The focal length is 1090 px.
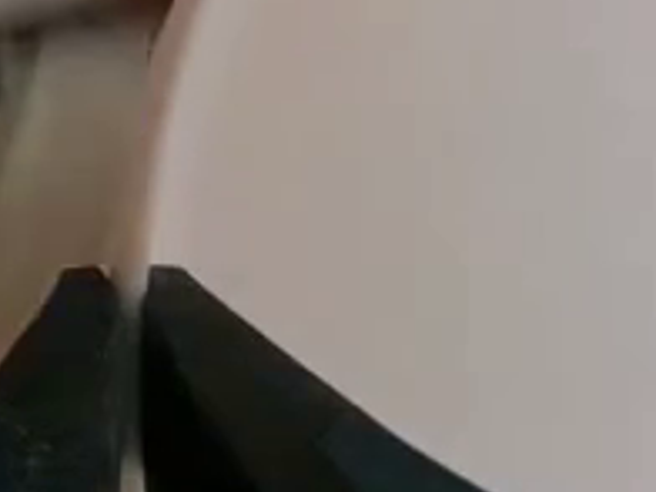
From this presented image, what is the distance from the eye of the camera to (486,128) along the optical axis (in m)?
0.140

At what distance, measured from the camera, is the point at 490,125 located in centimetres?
14.0

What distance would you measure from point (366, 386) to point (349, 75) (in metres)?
0.037

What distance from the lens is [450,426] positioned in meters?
0.145

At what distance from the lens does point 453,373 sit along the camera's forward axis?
0.145 m

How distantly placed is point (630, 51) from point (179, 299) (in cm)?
8.1

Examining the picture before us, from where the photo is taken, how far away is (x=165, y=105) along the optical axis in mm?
108

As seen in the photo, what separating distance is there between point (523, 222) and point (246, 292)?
0.042 m

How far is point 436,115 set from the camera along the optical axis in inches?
5.30

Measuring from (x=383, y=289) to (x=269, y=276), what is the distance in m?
0.017

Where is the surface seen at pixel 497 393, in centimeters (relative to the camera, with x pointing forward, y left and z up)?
(15.0, -2.0, -1.8)

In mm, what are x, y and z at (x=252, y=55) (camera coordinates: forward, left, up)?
(116, 8, 20)

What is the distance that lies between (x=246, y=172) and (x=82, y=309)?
32mm

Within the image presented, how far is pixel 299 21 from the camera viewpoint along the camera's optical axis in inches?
4.70

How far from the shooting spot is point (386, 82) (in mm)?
129

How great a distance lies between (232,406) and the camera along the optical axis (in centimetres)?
7.8

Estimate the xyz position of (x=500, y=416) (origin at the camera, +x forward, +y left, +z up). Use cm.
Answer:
(15.1, -2.0, -2.1)
